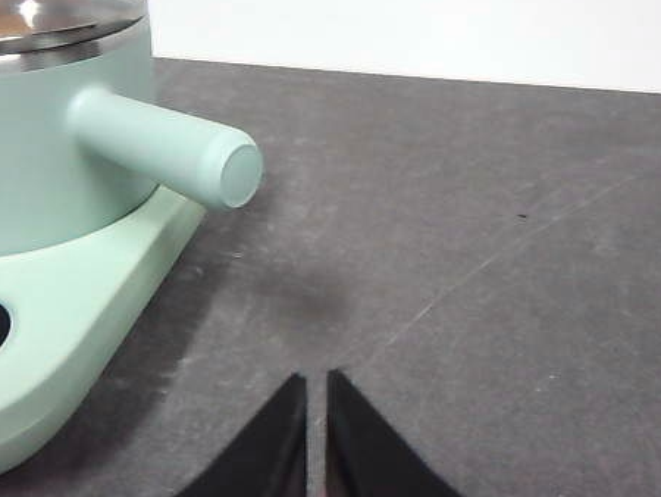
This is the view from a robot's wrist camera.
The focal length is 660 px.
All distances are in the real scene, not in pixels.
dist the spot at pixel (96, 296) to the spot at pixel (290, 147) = 30cm
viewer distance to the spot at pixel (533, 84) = 70cm
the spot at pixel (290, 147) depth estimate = 54cm
